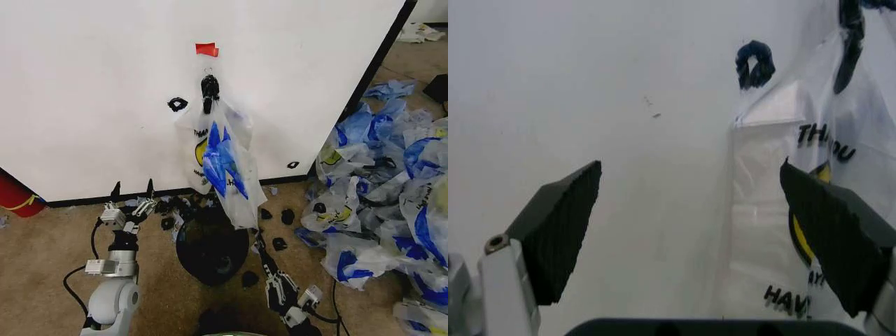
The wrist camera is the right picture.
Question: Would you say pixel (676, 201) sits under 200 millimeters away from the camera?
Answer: no

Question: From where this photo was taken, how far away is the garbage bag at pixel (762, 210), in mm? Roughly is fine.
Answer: 310 millimeters

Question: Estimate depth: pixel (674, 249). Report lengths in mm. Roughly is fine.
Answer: 361 millimeters

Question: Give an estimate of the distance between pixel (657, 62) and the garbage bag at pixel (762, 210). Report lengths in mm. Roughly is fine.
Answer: 210 millimeters

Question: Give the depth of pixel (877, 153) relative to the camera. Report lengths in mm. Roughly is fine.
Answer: 359 millimeters

